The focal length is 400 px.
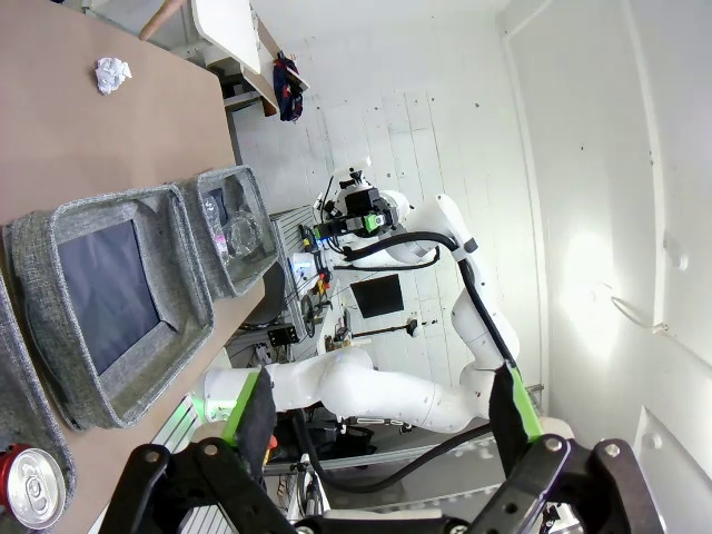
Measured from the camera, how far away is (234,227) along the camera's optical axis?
2.769 ft

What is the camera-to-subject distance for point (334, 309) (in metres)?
2.585

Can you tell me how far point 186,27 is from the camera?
1.072 m

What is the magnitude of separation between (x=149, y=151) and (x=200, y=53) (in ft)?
2.271

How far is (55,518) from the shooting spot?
0.190 metres

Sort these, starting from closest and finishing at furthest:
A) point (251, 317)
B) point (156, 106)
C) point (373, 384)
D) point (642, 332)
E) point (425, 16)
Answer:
point (156, 106) < point (373, 384) < point (251, 317) < point (642, 332) < point (425, 16)

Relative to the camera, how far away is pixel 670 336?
5.521 feet

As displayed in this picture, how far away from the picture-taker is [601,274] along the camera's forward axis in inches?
93.31

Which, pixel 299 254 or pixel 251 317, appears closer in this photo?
pixel 251 317

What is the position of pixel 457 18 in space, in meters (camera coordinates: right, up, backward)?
(0.843, 2.177, -2.900)

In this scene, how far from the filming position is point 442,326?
3619mm

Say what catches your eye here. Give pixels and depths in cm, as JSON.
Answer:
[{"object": "paper ball", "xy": [112, 75], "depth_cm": 43.4}]

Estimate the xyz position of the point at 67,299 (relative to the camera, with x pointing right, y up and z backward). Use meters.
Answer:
(-0.245, -0.022, -0.277)

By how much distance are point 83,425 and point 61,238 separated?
20.1cm

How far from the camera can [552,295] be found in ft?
10.676

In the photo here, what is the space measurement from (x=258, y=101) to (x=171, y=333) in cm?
305.2

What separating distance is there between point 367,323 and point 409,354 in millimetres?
522

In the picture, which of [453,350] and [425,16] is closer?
[425,16]
